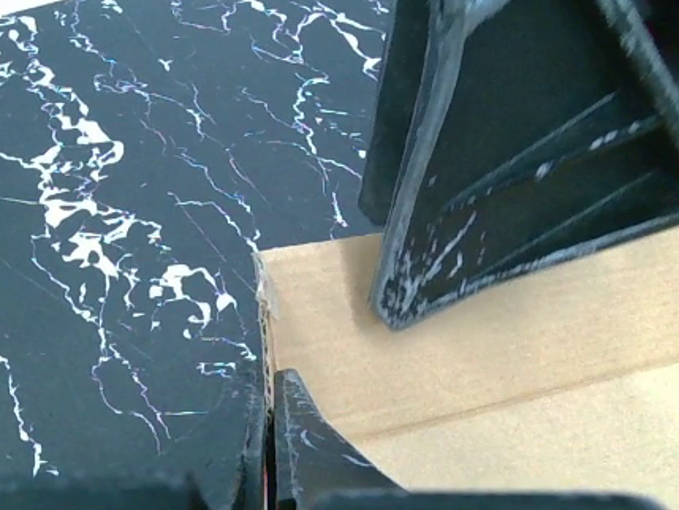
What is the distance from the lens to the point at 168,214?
326 mm

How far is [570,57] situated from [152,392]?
19.9 cm

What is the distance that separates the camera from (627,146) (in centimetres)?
13.9

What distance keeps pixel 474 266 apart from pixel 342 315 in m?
0.04

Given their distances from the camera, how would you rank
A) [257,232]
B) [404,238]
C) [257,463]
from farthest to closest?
[257,232]
[404,238]
[257,463]

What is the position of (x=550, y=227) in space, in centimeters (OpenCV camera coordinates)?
(4.9, -0.6, 15.1)

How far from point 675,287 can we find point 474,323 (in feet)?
0.25

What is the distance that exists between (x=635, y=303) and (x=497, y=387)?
0.182 ft

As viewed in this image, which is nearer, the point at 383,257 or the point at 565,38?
the point at 565,38

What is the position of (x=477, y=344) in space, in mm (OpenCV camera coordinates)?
(42, 28, 194)

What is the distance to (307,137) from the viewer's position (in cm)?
37.5

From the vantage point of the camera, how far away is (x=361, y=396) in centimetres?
18.4

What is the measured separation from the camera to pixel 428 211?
147 millimetres

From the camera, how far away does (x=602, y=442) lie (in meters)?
0.20

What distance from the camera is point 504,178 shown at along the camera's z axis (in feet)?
0.46

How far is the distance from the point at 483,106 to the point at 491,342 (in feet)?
0.28

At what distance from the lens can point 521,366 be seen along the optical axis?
201 millimetres

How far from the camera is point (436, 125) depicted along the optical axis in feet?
0.43

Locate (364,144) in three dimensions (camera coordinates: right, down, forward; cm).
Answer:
(1.4, -6.4, 37.3)

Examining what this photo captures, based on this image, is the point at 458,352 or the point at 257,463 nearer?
the point at 257,463

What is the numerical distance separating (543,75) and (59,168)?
29.6 centimetres

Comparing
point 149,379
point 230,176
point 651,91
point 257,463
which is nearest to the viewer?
point 257,463

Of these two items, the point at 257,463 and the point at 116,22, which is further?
the point at 116,22
